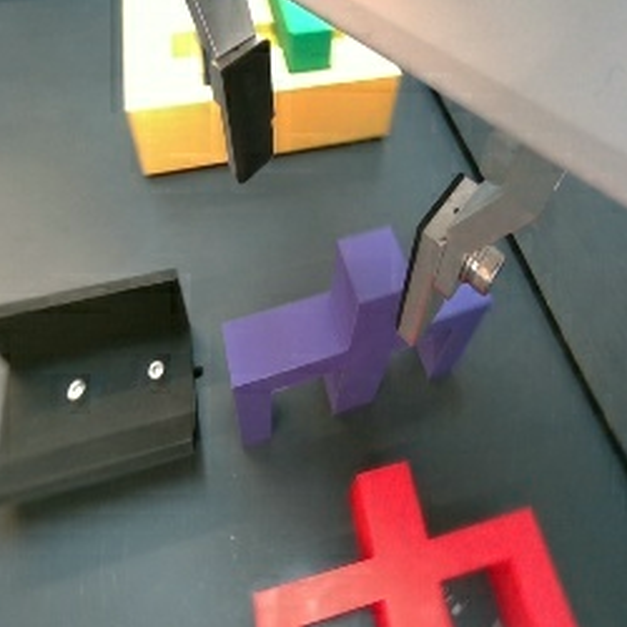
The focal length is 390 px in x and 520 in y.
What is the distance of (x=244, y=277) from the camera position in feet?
1.006

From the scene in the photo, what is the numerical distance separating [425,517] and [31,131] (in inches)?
16.35

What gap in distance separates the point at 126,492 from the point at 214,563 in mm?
63

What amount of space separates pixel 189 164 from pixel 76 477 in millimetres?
218

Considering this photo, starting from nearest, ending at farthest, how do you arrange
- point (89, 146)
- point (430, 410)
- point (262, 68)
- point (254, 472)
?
point (262, 68) < point (254, 472) < point (430, 410) < point (89, 146)

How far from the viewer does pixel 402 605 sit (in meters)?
0.196

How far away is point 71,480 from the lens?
0.200 meters

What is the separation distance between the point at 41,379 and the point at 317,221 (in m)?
0.221

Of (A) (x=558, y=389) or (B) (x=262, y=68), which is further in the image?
(A) (x=558, y=389)

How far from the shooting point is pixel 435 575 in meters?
0.203

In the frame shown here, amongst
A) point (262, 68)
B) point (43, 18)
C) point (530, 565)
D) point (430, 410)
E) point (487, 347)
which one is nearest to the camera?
point (262, 68)

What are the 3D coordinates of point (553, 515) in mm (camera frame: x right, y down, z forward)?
(153, 97, 251)

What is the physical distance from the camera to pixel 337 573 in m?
0.199

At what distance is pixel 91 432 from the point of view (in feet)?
0.788

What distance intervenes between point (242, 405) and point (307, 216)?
165mm

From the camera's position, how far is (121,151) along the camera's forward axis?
35.3cm

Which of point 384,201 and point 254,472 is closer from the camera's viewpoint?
point 254,472

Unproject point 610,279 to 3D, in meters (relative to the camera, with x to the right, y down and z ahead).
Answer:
(0.214, -0.018, 0.285)

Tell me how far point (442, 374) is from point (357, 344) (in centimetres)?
10.6

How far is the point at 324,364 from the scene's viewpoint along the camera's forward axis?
8.36 inches

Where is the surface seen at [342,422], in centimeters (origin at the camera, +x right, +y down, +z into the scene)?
(1.9, 5.5, 26.5)

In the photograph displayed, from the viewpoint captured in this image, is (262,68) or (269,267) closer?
(262,68)

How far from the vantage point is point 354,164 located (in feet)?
1.217
